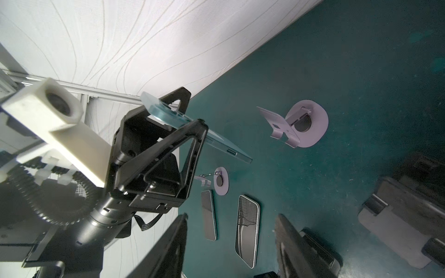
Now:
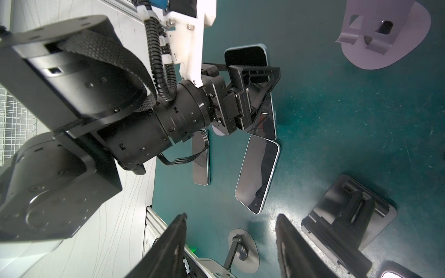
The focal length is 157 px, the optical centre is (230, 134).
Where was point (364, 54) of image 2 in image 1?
[298, 137]
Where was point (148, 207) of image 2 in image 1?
hidden
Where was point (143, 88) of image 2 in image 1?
moved
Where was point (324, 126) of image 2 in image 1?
[285, 191]
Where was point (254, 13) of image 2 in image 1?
[231, 102]
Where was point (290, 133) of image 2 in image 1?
[265, 195]
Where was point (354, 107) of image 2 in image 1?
[300, 176]
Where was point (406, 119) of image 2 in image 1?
[331, 187]
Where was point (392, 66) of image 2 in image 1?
[315, 146]
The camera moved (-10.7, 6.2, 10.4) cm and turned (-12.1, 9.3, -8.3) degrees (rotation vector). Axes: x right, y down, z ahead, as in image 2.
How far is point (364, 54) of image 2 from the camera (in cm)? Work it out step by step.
In image 1: (298, 137)
Lens distortion: small, but non-square pixels can throw off triangulation
Depth ≈ 22.6 cm
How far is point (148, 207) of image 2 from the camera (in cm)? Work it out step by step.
In image 1: hidden, so can't triangulate
Depth ≈ 69.1 cm
